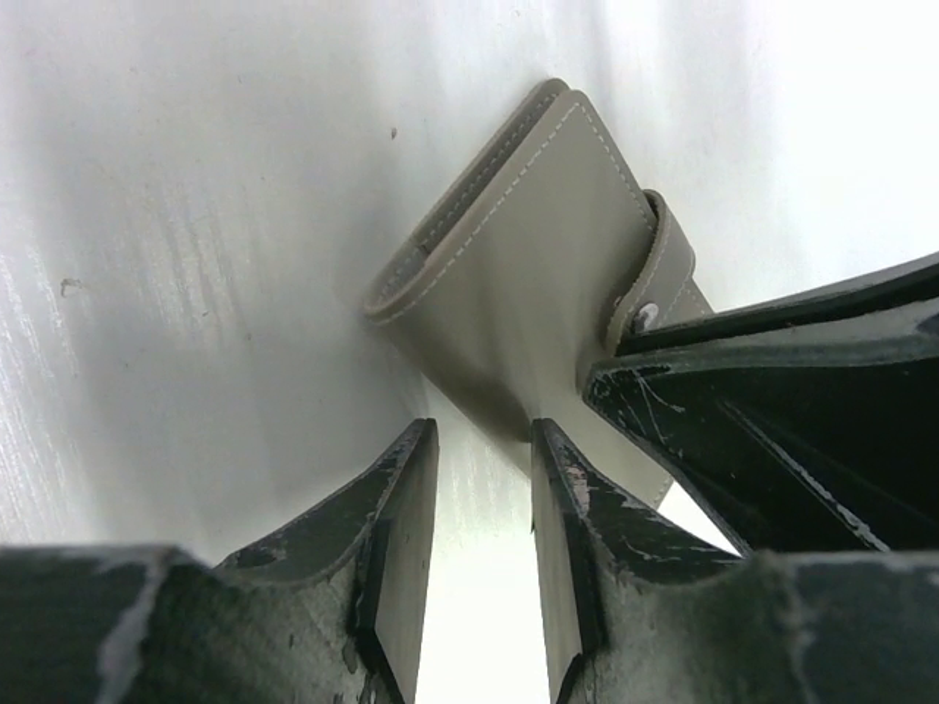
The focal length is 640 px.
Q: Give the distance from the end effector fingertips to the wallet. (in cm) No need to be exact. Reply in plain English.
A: It measures 4 cm.
